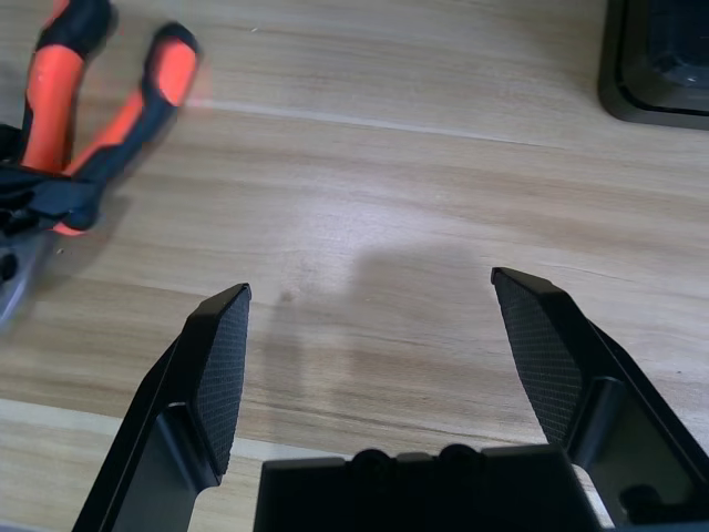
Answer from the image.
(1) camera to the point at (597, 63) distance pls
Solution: 18.2 centimeters.
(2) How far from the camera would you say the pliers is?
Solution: 18.1 centimeters.
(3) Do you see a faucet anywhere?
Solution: Nope.
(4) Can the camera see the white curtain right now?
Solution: Nope.
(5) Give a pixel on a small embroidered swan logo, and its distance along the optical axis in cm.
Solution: Not in this picture.
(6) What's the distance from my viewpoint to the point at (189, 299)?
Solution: 18.8 centimeters.
